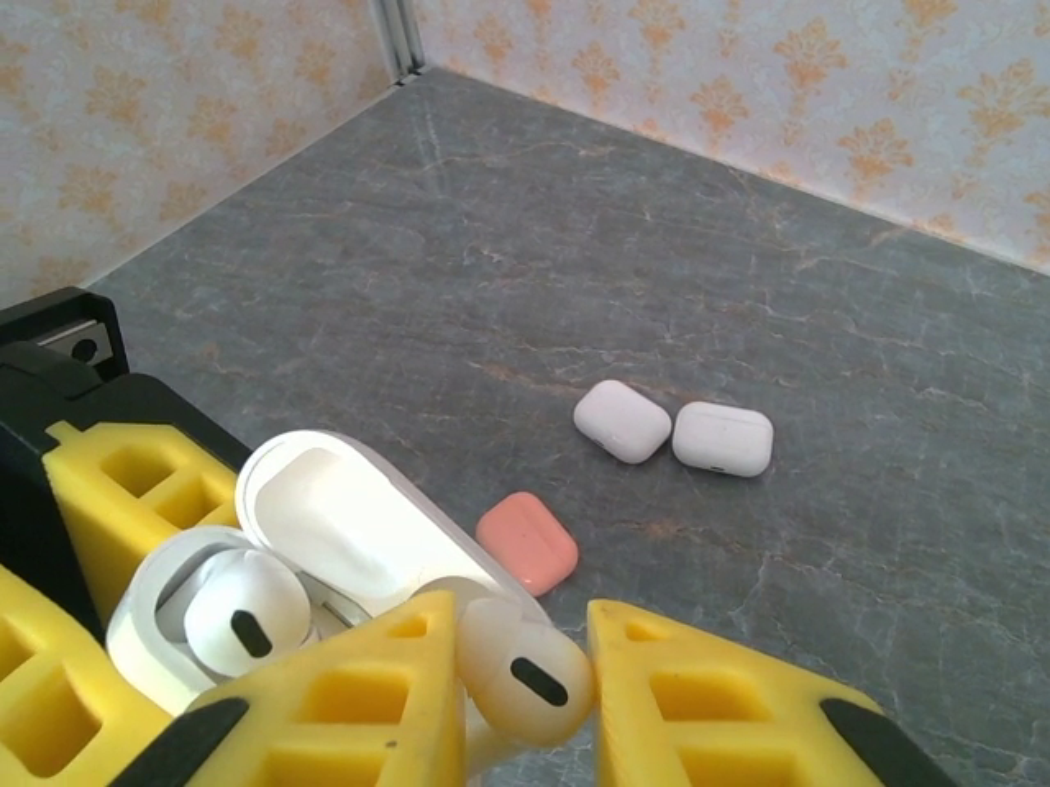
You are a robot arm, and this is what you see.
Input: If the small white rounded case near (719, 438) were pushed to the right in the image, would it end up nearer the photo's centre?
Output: No
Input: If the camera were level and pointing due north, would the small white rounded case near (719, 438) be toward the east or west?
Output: East
